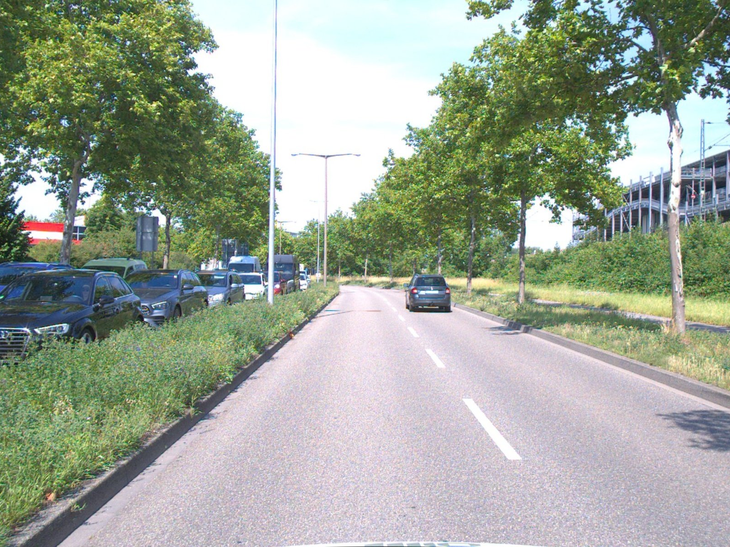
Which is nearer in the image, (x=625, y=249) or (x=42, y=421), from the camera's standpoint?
(x=42, y=421)

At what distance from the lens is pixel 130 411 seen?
22.1 ft

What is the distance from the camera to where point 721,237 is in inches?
1580

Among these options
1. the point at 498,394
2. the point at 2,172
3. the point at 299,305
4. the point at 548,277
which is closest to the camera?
the point at 498,394

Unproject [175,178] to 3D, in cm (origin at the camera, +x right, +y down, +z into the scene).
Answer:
(-870, -416, 3413)

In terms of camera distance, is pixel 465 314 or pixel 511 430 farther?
pixel 465 314

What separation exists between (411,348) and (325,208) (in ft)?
135

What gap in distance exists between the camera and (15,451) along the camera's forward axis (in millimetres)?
4705

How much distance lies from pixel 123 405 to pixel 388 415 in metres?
2.86

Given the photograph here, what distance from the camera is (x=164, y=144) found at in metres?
33.1

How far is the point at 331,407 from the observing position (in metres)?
8.76

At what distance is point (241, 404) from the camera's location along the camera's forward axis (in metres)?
9.02

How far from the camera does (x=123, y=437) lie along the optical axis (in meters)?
5.85

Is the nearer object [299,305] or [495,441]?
[495,441]

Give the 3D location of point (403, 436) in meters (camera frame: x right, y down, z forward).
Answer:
(0.37, 1.50, 7.09)

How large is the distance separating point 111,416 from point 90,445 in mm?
1028

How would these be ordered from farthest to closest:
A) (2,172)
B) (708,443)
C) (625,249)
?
(625,249)
(2,172)
(708,443)

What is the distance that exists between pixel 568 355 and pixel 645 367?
3.01 metres

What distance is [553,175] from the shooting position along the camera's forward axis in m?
27.7

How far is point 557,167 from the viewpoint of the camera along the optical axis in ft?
95.9

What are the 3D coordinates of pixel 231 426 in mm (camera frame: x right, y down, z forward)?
(-1389, 1516, 7684)

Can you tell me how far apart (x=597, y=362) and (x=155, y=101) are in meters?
22.5

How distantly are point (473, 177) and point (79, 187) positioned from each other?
20896 millimetres
